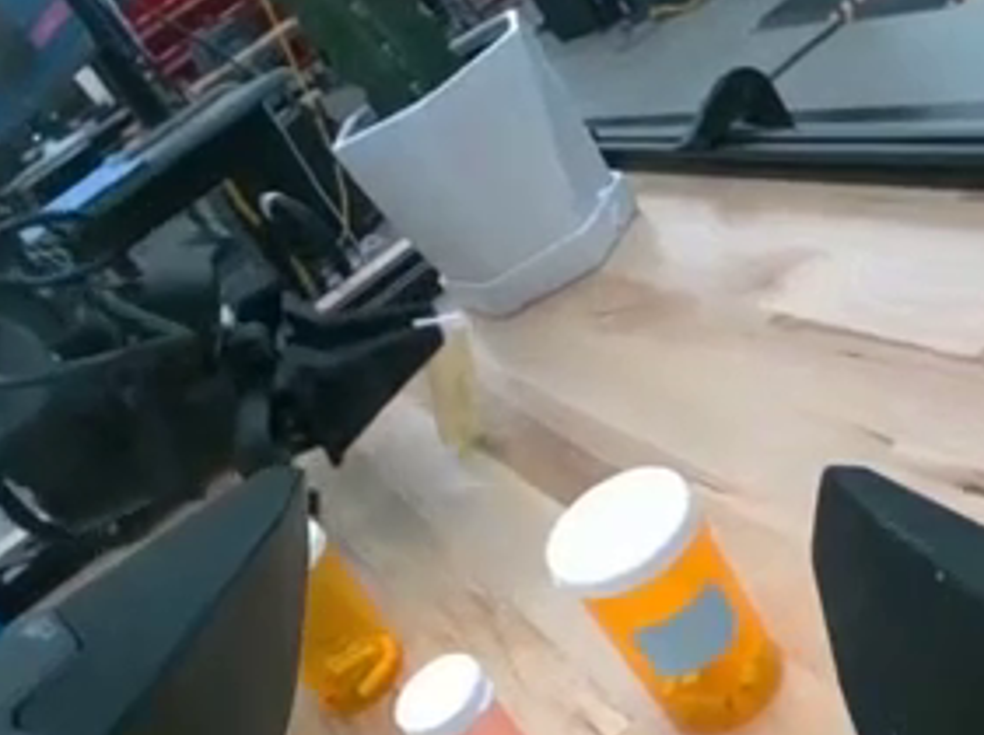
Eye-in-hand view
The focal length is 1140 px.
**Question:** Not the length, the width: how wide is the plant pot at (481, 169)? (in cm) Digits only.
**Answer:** 12.4

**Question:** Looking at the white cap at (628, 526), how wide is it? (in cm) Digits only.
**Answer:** 4.5

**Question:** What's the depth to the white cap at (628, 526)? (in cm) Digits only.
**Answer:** 31.4

